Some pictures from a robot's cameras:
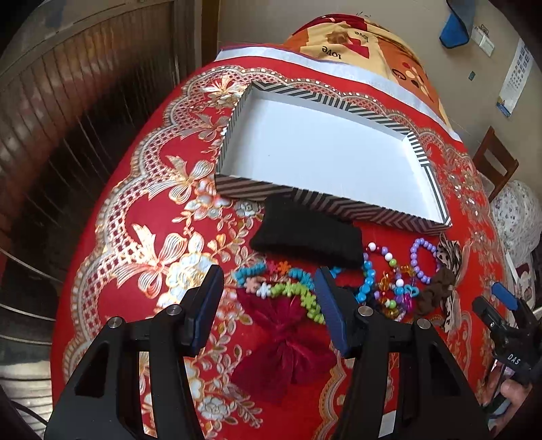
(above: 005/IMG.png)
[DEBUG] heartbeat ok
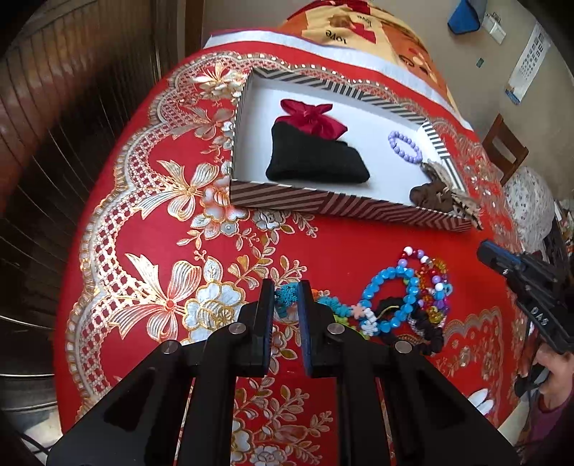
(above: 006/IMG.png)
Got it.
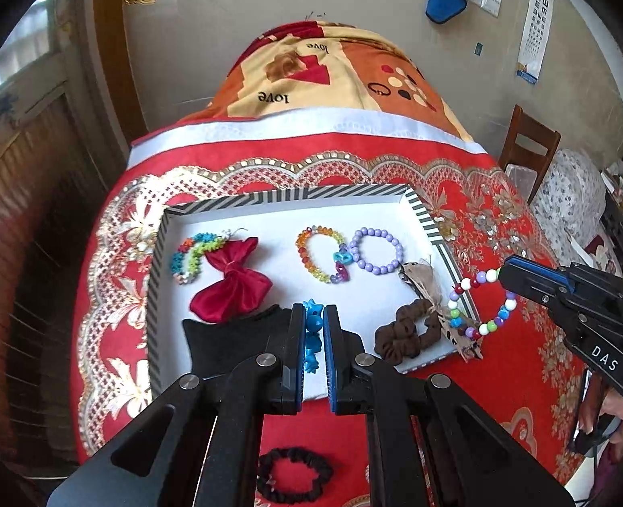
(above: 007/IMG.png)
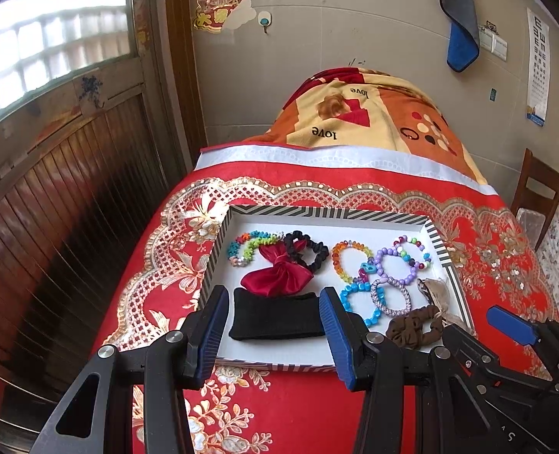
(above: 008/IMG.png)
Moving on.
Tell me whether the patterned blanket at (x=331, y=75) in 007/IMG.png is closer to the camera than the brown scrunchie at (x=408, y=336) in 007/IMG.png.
no

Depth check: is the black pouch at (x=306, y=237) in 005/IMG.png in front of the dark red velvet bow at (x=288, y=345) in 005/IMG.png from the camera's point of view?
no

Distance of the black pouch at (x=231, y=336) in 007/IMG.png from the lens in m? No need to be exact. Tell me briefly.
0.19 meters.

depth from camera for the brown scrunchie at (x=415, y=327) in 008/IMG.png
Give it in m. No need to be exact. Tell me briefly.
Estimated at 0.22 meters.

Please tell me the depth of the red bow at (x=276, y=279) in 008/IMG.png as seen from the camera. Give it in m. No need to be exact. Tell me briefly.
0.27 meters from the camera.

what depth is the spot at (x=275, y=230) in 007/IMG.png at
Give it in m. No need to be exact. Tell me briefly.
0.29 meters from the camera.

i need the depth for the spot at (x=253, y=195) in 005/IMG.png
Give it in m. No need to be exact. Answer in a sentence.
That's 0.21 meters.

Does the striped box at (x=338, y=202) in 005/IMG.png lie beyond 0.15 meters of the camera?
yes

